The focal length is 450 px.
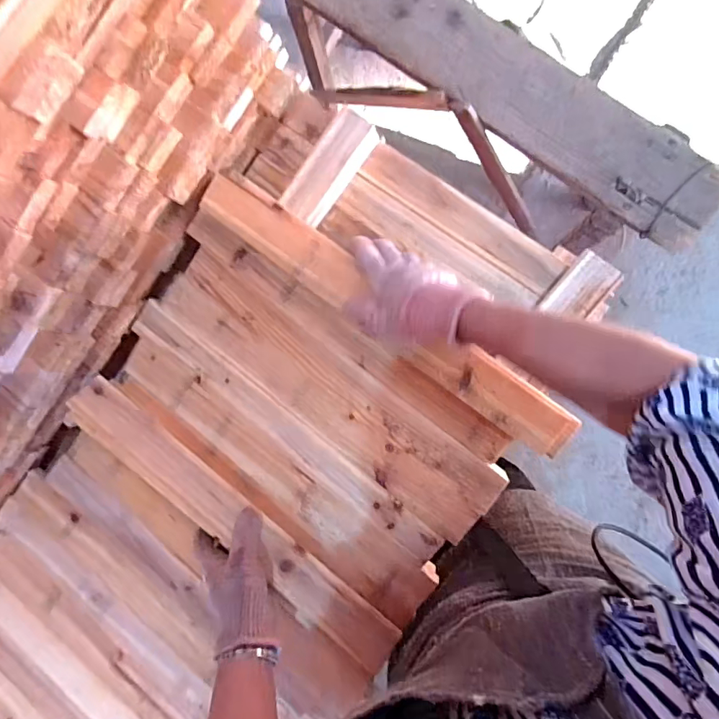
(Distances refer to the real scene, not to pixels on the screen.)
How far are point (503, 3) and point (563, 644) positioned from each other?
1533 mm

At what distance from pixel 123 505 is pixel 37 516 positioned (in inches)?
5.66

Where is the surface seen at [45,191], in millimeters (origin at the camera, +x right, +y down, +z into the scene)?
(-274, -147, 402)

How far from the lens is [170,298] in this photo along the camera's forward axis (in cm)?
61.8

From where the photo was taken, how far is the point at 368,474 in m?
0.563

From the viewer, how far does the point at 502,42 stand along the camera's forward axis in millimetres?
781

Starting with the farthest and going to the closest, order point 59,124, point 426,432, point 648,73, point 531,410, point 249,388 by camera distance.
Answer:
point 648,73 → point 249,388 → point 426,432 → point 531,410 → point 59,124

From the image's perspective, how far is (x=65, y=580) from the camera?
654mm

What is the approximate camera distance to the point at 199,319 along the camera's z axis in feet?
1.983

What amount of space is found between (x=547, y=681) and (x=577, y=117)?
0.865 metres

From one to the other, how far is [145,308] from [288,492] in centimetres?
31.6

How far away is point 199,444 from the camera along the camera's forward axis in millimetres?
607

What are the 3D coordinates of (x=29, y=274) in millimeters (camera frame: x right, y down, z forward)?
(-345, -90, 483)

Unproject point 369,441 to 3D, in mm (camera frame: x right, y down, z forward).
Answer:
(13, 101, 561)

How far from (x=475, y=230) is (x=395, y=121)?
2.844 feet

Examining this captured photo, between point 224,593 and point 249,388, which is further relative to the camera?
point 249,388

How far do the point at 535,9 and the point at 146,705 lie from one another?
5.702 ft

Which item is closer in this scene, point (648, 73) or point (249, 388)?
point (249, 388)

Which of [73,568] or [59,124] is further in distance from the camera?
[73,568]

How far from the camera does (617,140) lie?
0.760 metres

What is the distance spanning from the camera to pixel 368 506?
567mm

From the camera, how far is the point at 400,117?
128.9 cm

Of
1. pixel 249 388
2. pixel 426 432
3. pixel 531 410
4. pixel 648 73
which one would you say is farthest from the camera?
pixel 648 73
